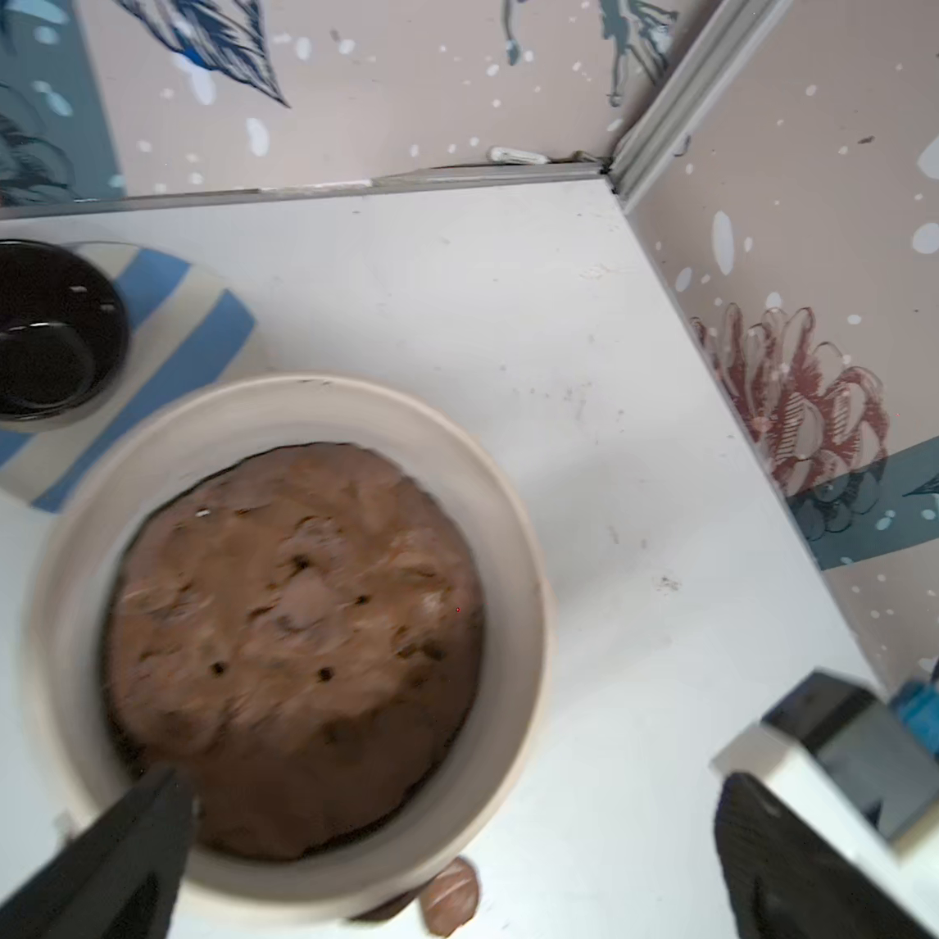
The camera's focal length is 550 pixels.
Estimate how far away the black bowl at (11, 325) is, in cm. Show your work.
Actual size ≈ 10.1 cm
Opposite edges: (12, 240), (12, 419)
Apparent size = 419 - 240 = 179 px
Distance = focal length × actual size / apparent size = 550 × 10.1 / 179 = 31.0 cm
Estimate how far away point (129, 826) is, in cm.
7.9
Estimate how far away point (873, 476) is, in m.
0.573
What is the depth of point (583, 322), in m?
0.575
